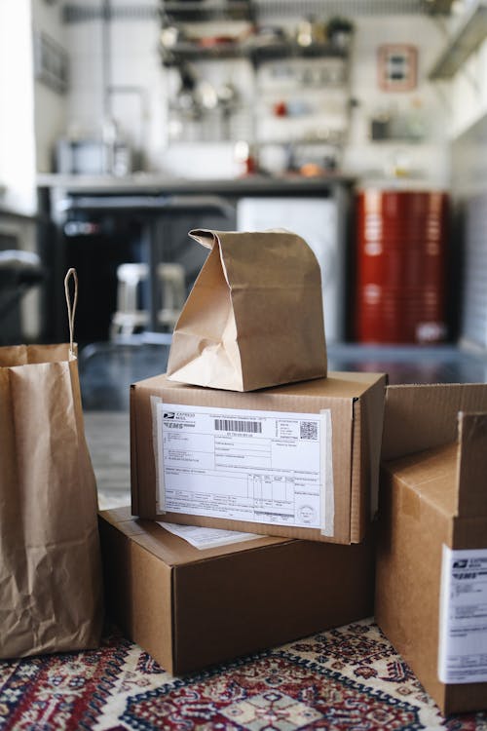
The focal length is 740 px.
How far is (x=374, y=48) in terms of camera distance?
5.79 m

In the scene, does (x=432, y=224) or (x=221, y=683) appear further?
(x=432, y=224)

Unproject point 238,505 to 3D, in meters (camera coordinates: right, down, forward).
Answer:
(-0.01, 0.22, 1.18)

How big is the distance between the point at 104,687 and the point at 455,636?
49 centimetres

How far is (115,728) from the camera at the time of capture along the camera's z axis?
94cm

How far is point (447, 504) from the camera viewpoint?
98 cm

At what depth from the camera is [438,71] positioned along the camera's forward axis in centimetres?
557

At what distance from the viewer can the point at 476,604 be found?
0.95 m

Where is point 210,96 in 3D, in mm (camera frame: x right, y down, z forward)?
(-261, -2154, 5914)

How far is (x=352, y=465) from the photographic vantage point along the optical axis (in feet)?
3.58

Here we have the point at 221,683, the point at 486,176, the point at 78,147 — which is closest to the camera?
the point at 221,683

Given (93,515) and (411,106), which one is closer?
(93,515)

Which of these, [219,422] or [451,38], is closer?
[219,422]

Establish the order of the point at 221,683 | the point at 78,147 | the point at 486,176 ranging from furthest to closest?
1. the point at 78,147
2. the point at 486,176
3. the point at 221,683

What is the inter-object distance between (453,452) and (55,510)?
24.9 inches

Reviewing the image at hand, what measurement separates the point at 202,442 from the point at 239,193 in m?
4.34

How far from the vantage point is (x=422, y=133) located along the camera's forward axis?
229 inches

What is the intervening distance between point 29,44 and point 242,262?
4856 mm

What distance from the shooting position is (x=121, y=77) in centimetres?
595

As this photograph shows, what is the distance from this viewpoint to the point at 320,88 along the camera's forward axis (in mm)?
5840

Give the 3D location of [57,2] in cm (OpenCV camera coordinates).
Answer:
(-144, -281, 573)

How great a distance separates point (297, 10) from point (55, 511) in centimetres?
562

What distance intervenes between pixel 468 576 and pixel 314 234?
14.3ft
